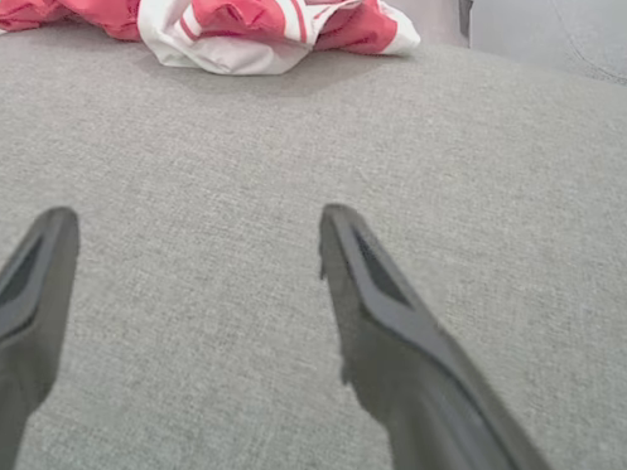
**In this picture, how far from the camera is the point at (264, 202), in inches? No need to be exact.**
Approx. 10 in

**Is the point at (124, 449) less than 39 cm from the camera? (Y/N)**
Y

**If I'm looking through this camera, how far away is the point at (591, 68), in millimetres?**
Approx. 702 mm

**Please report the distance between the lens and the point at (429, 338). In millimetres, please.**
Approx. 81 mm

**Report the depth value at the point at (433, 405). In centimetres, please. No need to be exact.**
Approx. 7 cm

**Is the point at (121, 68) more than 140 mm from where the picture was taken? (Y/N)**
Y

